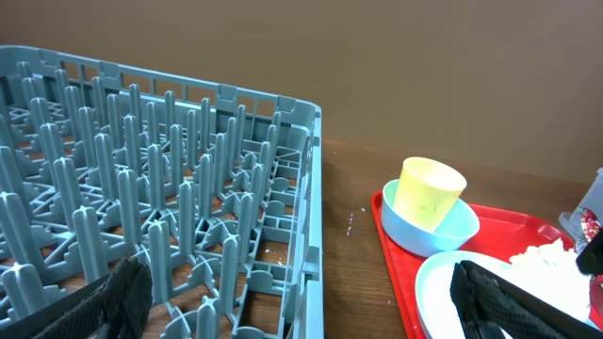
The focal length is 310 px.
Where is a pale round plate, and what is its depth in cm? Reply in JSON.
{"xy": [438, 315], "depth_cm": 28.5}
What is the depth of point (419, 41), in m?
0.538
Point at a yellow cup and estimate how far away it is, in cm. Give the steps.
Position in the image: (431, 185)
Edges: (400, 179), (452, 206)
Span in pixels = sqrt((452 - 400)^2 + (206 - 179)^2) = 59 px
Physical span ≈ 6.6 cm
Depth = focal length * physical span / span in pixels = 310 * 6.6 / 59 = 34.7 cm
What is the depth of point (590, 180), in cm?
66.6
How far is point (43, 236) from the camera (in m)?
0.270
